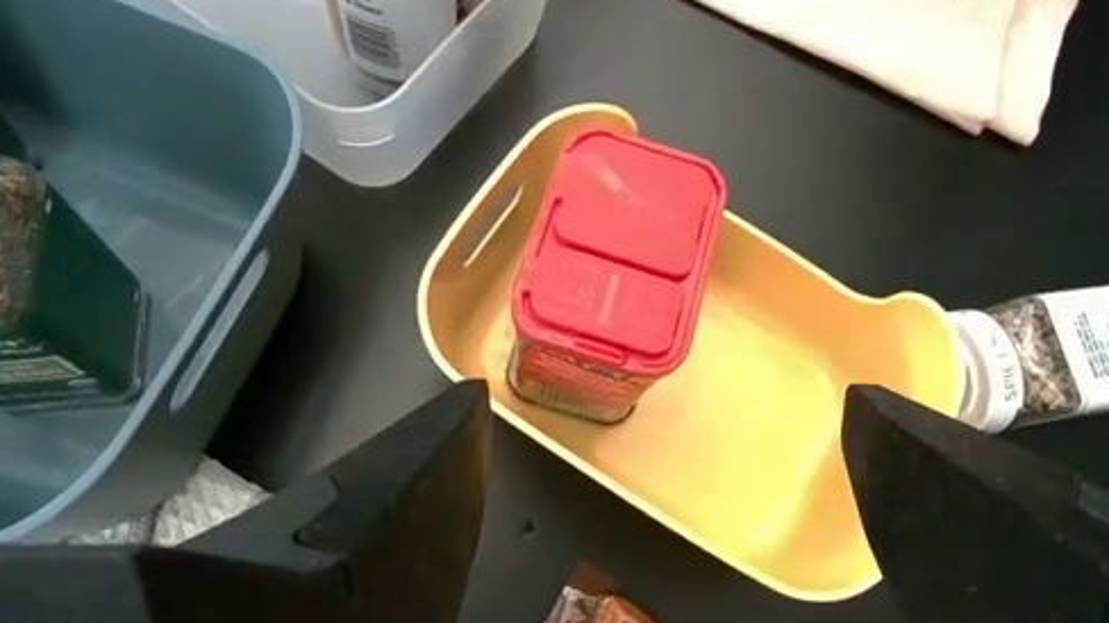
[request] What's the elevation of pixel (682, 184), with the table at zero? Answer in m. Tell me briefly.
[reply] Pixel (682, 184) is 0.084 m above the table.
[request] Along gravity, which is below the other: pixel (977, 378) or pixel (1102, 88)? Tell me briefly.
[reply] The one that's lower is pixel (1102, 88).
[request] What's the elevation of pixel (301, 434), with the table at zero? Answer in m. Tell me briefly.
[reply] Relative to the table, the height of pixel (301, 434) is 0.000 m.
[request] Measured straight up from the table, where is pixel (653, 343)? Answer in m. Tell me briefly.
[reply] Measured up from the table, pixel (653, 343) is at 0.084 m.
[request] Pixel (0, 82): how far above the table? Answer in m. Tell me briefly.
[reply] Relative to the table, the height of pixel (0, 82) is 0.021 m.
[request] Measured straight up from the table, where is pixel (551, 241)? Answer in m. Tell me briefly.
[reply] Relative to the table, the height of pixel (551, 241) is 0.084 m.
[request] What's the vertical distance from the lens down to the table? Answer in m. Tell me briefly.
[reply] The camera is 0.261 m above the table.
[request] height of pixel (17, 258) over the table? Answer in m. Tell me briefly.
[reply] Pixel (17, 258) is 0.084 m above the table.
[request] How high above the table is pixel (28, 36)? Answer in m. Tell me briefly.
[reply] Pixel (28, 36) is 0.050 m above the table.
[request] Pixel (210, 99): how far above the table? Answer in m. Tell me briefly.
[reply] Pixel (210, 99) is 0.054 m above the table.
